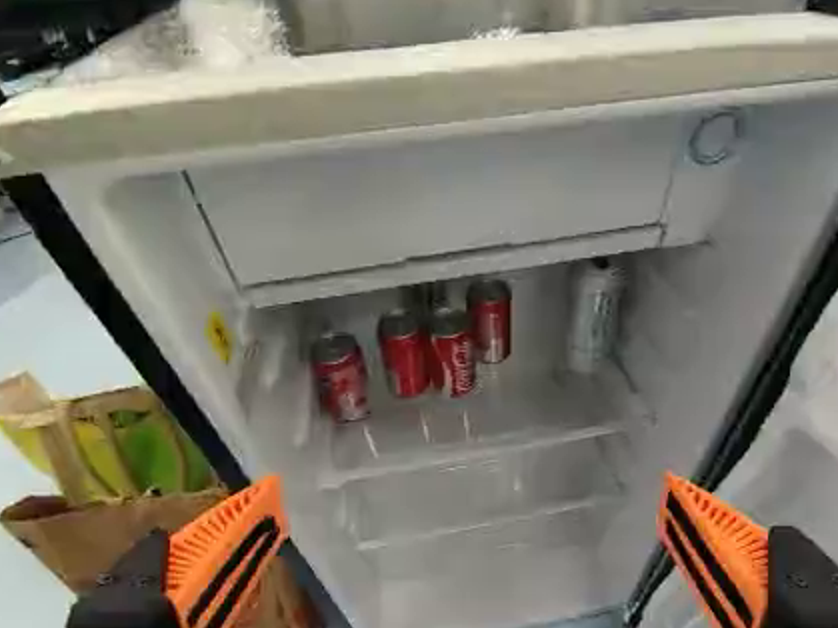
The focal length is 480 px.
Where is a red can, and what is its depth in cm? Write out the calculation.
Pixel: (339, 369)
Endpoints: (330, 332), (350, 420)
Apparent size = sqrt((350 - 330)^2 + (420 - 332)^2) = 90 px
Physical size: about 10.7 cm
Depth = focal length * physical size / apparent size = 480 * 10.7 / 90 = 57.1 cm
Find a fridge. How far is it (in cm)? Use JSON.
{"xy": [241, 209], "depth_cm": 30.8}
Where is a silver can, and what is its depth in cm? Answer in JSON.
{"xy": [597, 279], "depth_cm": 52.5}
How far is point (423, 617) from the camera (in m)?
0.780
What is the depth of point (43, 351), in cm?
132.8
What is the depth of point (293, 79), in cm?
19.9
